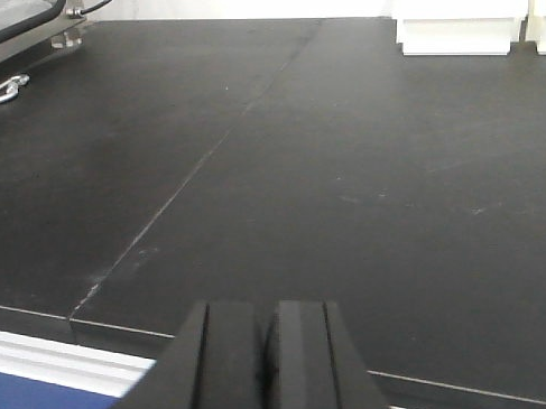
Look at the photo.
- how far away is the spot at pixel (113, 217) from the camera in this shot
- The depth is 45.7 cm.
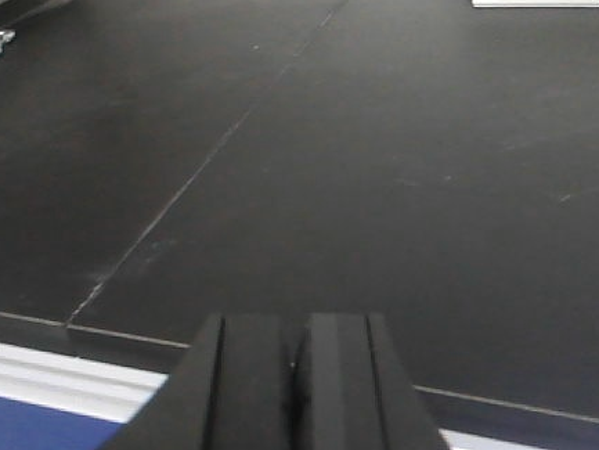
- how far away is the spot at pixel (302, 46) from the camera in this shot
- The depth is 68.7 cm.
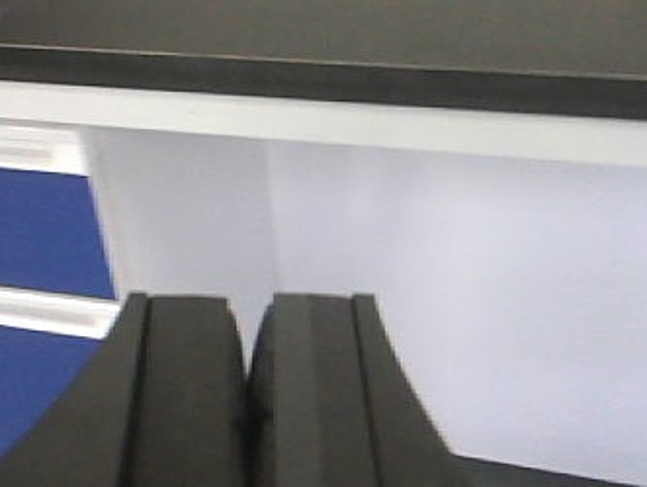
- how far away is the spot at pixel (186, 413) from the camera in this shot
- The depth is 9.9 cm.
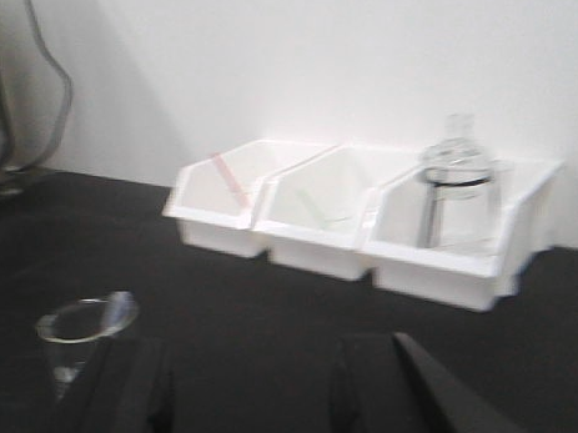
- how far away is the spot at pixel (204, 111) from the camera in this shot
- The depth is 110.7 cm.
